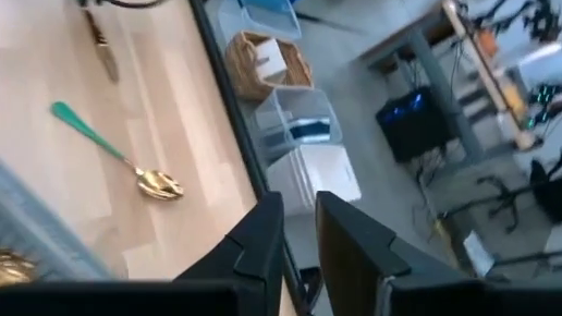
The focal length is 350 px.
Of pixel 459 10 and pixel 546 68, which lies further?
pixel 546 68

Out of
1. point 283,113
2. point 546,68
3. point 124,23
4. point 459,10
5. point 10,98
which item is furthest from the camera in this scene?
point 546,68

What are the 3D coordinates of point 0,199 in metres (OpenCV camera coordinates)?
(-0.195, 0.029, 0.238)

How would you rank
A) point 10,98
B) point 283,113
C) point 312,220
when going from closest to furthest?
point 10,98 → point 283,113 → point 312,220

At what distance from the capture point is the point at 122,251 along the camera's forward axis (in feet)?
1.426

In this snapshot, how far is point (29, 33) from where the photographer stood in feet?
1.492

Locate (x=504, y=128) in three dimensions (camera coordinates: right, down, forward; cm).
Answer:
(173.8, -23.4, 281.8)

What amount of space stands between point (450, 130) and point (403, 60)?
0.809 meters

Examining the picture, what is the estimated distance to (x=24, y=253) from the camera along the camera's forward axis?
261 millimetres

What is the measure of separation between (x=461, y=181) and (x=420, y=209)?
94.5cm

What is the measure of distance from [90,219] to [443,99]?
296.1cm

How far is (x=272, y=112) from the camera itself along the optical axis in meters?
1.829

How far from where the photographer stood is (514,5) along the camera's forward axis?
3446mm

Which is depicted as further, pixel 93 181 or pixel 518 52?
pixel 518 52

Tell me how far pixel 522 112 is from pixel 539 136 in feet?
0.751

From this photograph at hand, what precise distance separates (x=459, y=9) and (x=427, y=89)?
0.672 metres

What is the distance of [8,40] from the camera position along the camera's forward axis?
432mm

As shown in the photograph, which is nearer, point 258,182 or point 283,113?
point 258,182

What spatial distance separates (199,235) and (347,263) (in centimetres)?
46.7

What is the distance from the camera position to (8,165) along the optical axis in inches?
15.09

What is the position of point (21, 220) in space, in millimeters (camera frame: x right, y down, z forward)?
(-182, 44, 240)

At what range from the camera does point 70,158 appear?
432 mm

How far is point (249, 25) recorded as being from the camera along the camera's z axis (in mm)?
1894
